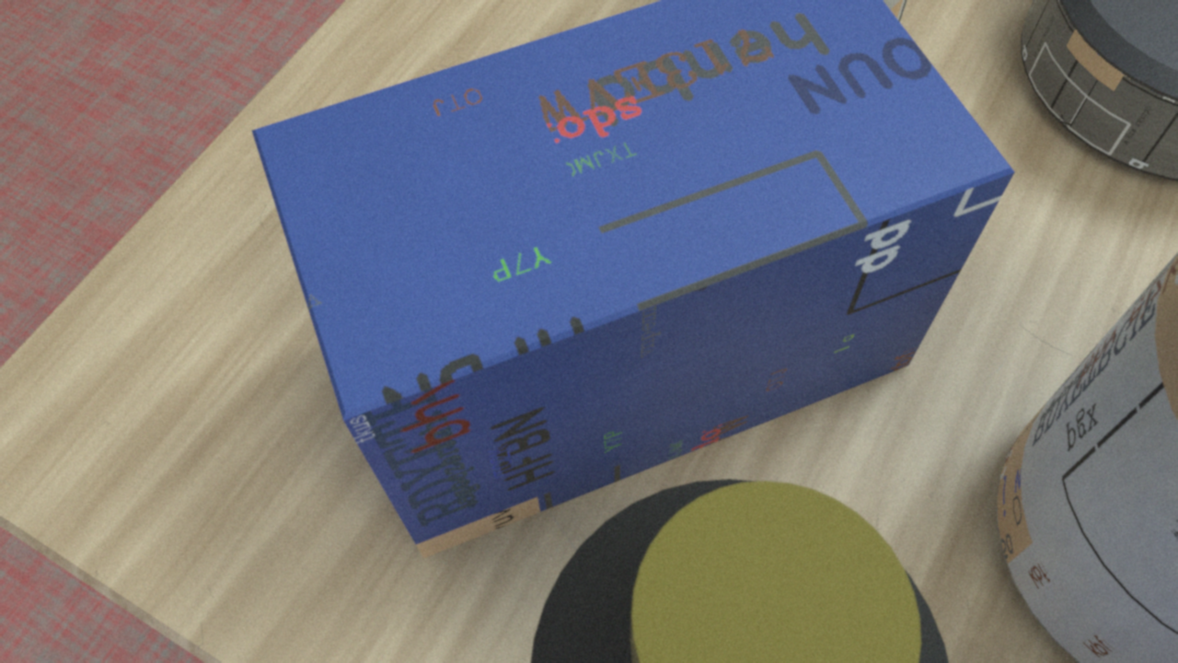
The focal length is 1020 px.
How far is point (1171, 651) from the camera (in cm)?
18.4
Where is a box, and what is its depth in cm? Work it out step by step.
Location: (624, 244)
Endpoints: (321, 349), (988, 137)
Apparent span = √((988 − 321)² + (349 − 137)²) = 700 px
Physical span ≈ 12.3 cm
Distance from the camera = focal length × physical span ÷ apparent span = 1020 × 12.3 ÷ 700 = 17.9 cm
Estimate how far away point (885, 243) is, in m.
0.186
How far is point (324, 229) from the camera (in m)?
0.179
